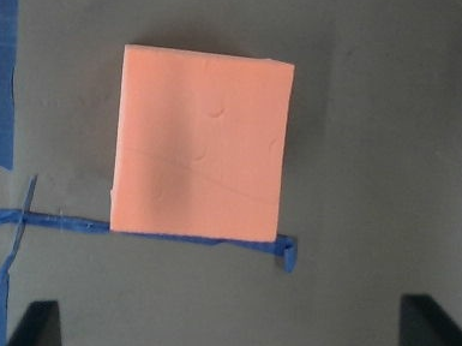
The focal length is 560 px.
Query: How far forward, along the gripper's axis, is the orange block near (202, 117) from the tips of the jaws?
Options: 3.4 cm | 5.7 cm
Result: 3.4 cm
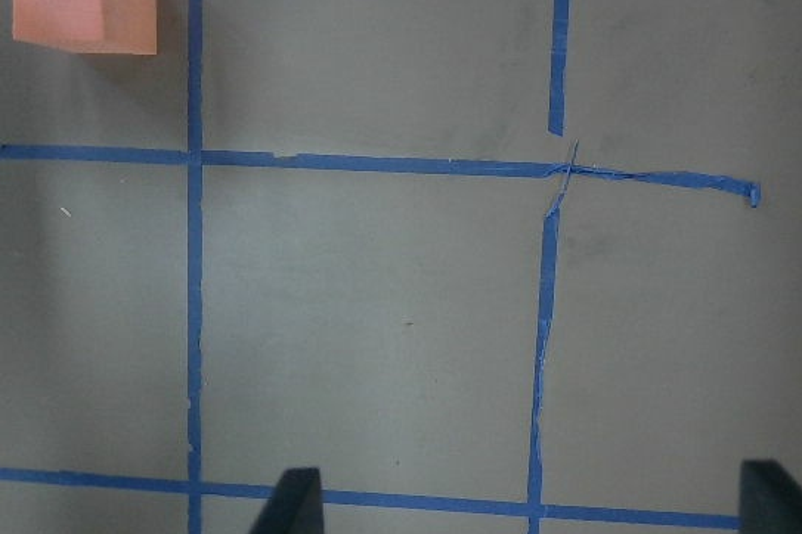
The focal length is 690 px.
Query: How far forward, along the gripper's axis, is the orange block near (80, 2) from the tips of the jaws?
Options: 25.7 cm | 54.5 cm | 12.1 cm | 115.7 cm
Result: 25.7 cm
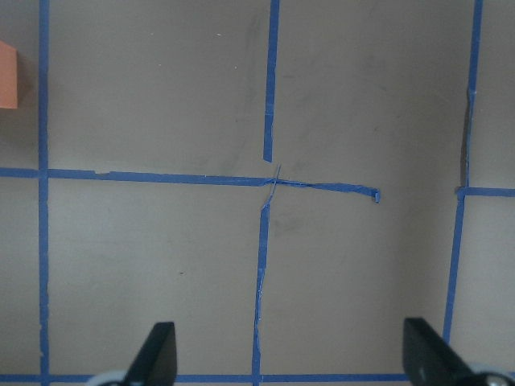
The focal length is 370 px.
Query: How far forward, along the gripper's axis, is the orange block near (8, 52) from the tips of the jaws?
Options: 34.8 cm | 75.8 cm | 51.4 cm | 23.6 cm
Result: 23.6 cm
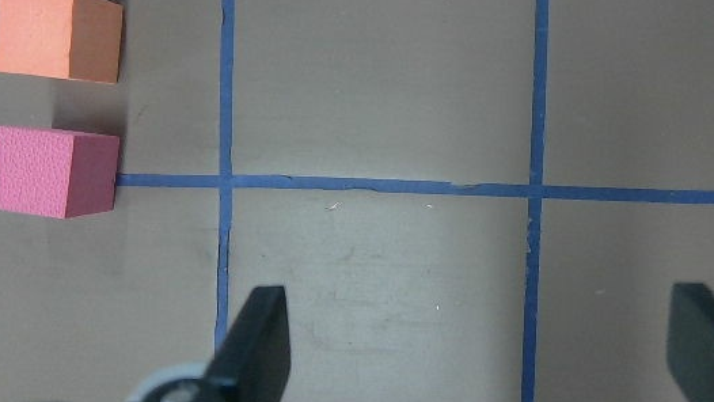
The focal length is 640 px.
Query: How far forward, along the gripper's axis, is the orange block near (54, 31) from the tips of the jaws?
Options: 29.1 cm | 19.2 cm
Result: 29.1 cm
